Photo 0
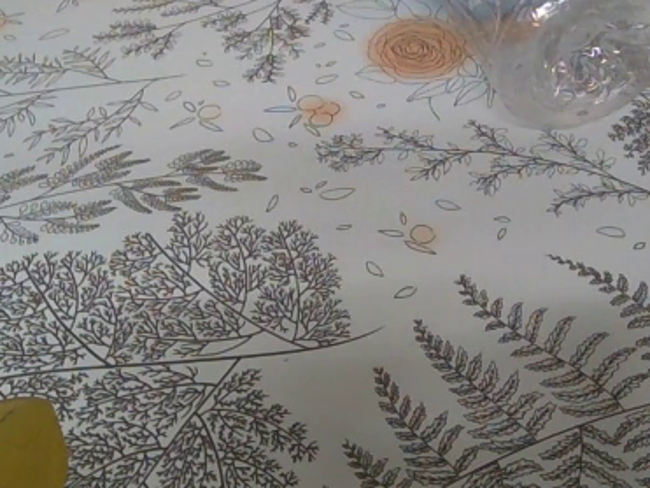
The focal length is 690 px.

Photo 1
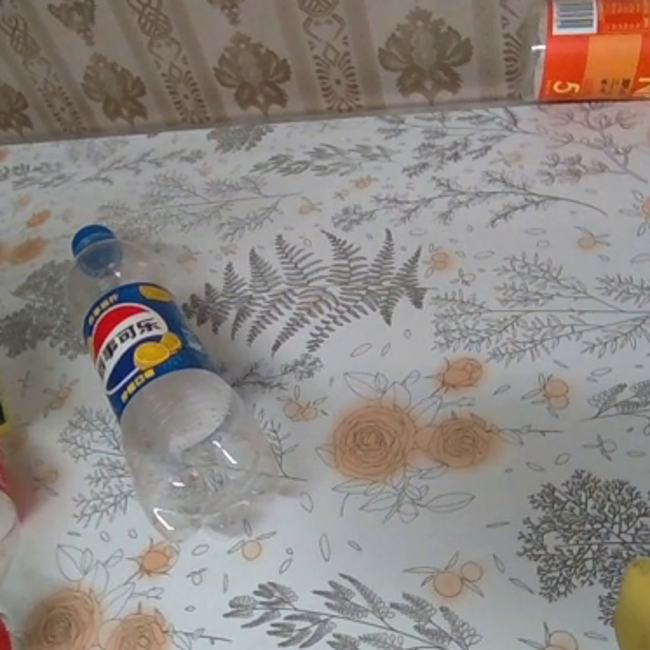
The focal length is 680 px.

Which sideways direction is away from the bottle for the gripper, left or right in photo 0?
Left.
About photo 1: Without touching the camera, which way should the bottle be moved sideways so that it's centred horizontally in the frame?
Right.
